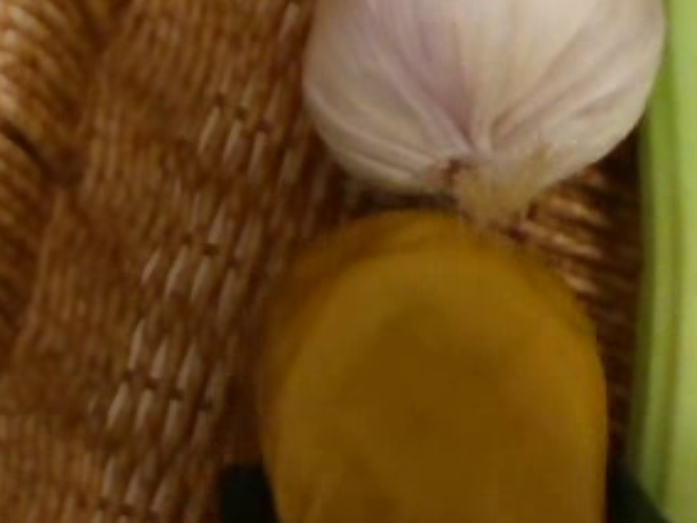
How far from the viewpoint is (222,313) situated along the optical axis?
8.49 inches

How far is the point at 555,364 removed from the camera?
0.18 m

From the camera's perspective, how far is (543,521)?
175mm

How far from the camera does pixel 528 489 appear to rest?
17.6 centimetres

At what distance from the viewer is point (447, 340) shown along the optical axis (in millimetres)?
181

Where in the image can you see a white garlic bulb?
(482, 33)

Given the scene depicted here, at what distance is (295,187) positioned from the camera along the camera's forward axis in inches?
8.65

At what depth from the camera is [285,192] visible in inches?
8.63

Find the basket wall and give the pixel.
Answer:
(109, 278)

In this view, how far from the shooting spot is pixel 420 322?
18.2 centimetres

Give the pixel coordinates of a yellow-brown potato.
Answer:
[442,448]
